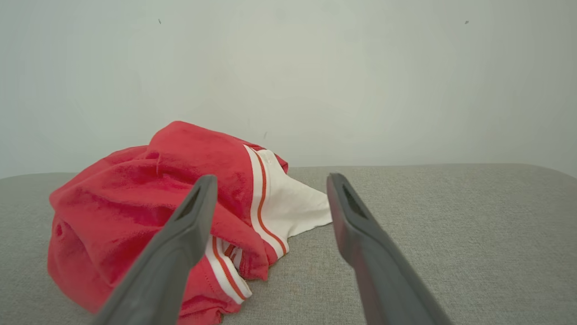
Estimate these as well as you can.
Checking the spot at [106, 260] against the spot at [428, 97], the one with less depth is the spot at [106, 260].
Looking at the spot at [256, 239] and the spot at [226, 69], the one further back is the spot at [226, 69].
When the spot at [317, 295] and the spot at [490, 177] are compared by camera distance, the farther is the spot at [490, 177].
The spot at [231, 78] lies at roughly 23 inches from the camera.
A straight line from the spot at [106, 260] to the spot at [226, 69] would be 19 inches long.
